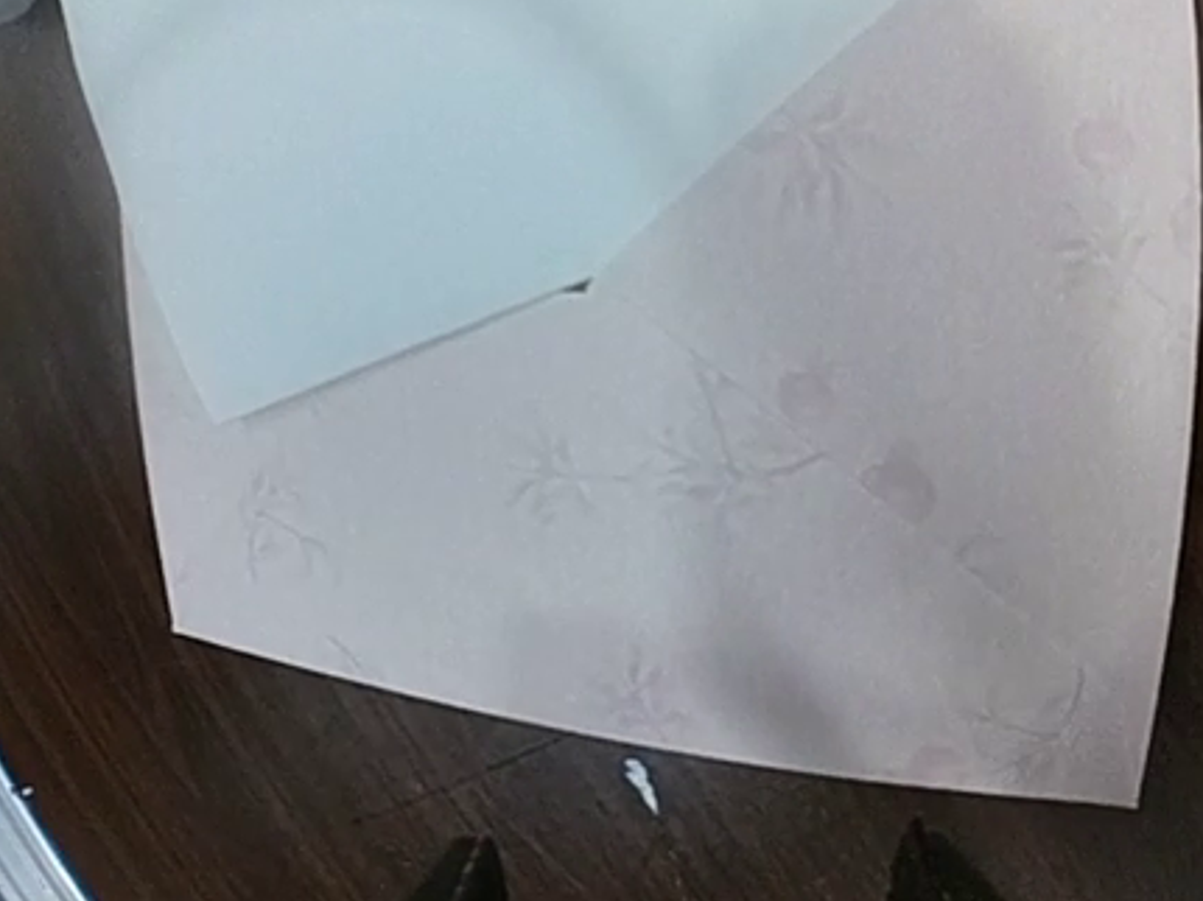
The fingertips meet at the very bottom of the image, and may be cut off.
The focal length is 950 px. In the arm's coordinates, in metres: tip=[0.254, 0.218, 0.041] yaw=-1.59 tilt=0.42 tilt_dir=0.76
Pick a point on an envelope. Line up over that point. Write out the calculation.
Envelope: at (815, 491)
Spot straight below the gripper: (765, 751)
Offset right in the image ≈ 0.006 m
Offset up in the image ≈ 0.038 m
Image right, in the arm's axes = (cos(yaw), sin(yaw)) = (cos(-1.59), sin(-1.59)) = (-0.019, -1.000)
Image up, in the arm's axes = (-sin(yaw), cos(yaw)) = (1.000, -0.019)
Move = offset right · image right + offset up · image up = 0.006 · (-0.019, -1.000) + 0.038 · (1.000, -0.019) = (0.038, -0.007) m
New position = tip + move = (0.254, 0.218) + (0.038, -0.007) = (0.292, 0.211) m
Length of the move = √(0.038² + (-0.007)²) = 0.039 m
Already lined up (within 0.02 m)? 0.039 ≥ 0.02, so no
